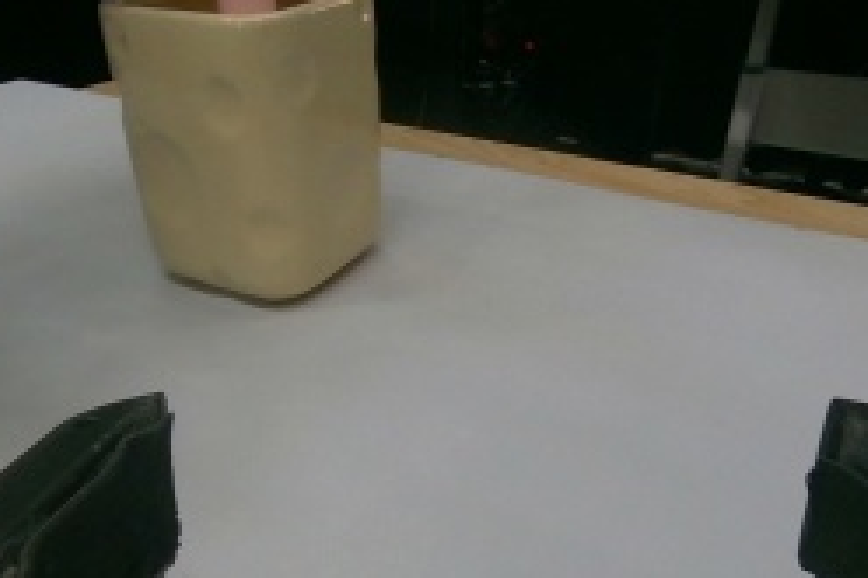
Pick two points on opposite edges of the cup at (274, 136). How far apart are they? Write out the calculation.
True span ≈ 9.9 cm
Endpoints: (128, 145), (379, 130)
Span in the image = √((379 - 128)² + (145 - 130)²) = 251 px
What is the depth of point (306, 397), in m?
0.26
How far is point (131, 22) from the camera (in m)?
0.26
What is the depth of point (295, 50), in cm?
25.9
